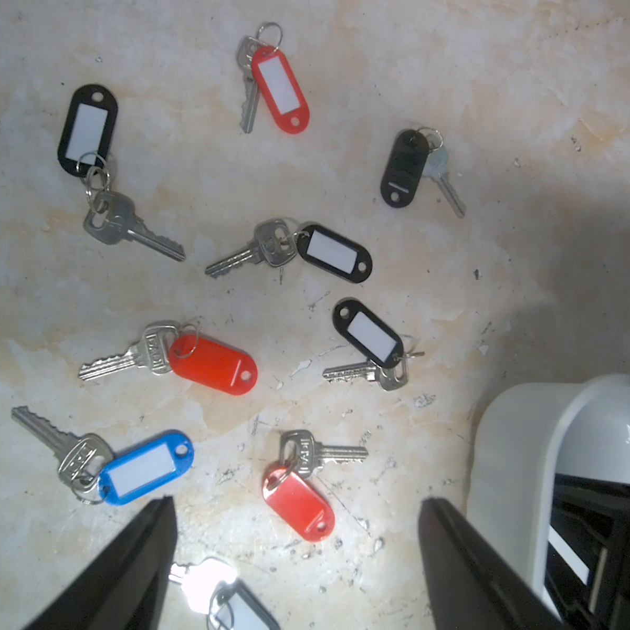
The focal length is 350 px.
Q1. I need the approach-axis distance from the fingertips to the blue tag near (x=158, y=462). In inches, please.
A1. 2.7 in

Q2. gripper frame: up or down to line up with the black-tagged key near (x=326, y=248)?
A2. up

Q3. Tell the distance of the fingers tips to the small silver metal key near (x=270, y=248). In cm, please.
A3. 14.0 cm

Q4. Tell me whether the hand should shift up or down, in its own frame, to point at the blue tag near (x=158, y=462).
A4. down

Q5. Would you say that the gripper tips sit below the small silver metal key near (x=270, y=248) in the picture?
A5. yes

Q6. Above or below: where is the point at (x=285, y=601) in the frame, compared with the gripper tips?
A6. below

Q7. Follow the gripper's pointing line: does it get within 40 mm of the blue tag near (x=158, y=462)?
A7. no

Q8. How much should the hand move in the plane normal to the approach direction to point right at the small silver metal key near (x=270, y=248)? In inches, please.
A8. left: 0.9 in; up: 1.1 in

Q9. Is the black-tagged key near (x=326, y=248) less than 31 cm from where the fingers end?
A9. yes

